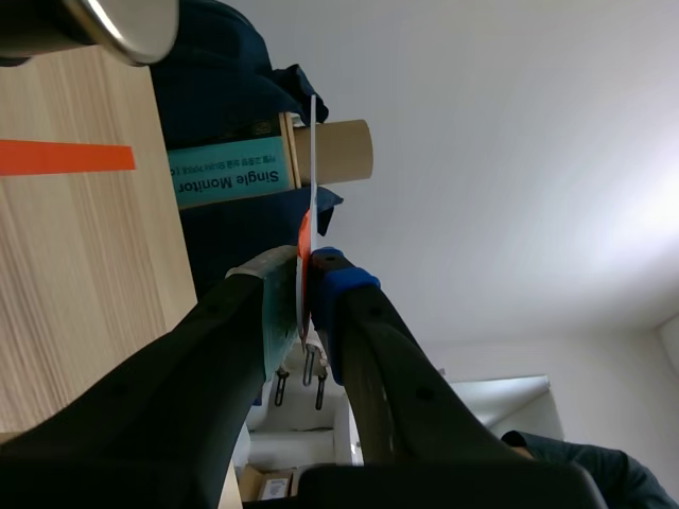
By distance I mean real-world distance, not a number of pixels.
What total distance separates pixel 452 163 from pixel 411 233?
342 millimetres

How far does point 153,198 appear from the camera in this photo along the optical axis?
1.235 ft

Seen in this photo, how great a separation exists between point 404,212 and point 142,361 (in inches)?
50.44

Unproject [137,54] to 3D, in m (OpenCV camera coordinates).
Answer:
(-0.047, -0.045, 0.093)

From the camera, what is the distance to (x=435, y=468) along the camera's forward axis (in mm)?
43

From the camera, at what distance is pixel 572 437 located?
2105 millimetres

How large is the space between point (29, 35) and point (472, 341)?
240.4cm

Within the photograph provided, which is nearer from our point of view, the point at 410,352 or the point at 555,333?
the point at 410,352

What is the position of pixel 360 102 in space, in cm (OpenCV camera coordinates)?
(3.3, -35.0, 96.7)

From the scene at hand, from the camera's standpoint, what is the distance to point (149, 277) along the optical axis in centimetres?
35.5

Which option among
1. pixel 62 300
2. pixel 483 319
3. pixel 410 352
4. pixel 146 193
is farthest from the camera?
pixel 483 319

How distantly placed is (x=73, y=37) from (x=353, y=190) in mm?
1148

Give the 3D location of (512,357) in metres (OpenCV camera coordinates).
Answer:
(0.932, 0.592, 2.308)

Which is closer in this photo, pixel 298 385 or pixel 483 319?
pixel 483 319

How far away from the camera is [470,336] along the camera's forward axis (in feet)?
7.345

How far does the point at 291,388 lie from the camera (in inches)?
96.75

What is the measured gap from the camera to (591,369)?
2209 mm

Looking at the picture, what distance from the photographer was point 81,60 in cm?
29.5

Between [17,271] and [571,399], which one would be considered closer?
[17,271]

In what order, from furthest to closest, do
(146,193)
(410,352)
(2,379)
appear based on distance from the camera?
1. (146,193)
2. (2,379)
3. (410,352)

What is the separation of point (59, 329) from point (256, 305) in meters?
0.224

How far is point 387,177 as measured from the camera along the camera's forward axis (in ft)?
3.886

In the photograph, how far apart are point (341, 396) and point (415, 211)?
1.454m
